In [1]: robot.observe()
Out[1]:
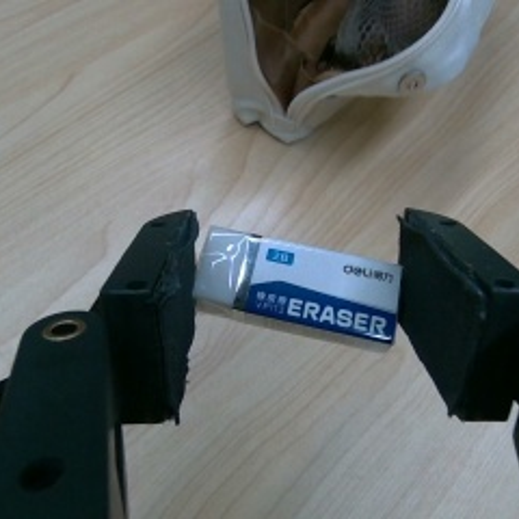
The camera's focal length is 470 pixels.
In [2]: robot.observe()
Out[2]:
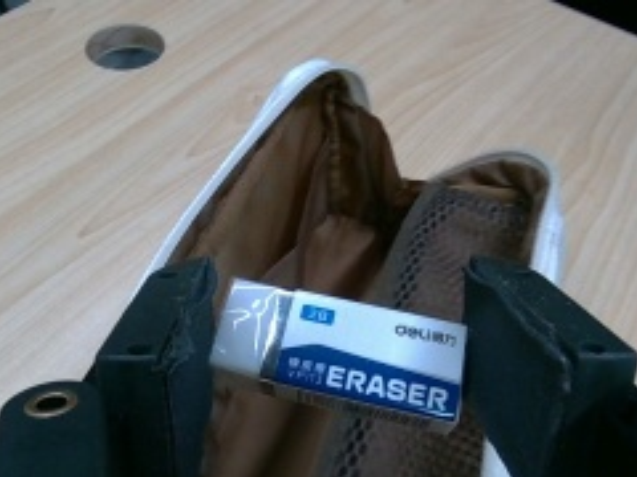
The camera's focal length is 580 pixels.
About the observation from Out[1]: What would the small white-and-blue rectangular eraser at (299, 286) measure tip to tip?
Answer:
At full length, the small white-and-blue rectangular eraser at (299, 286) measures close to 4.2 centimeters.
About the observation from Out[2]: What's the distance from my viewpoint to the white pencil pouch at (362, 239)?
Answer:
The white pencil pouch at (362, 239) is at a depth of 28.5 centimeters.
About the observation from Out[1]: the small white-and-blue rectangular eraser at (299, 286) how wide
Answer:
The true width of the small white-and-blue rectangular eraser at (299, 286) is 1.8 centimeters.
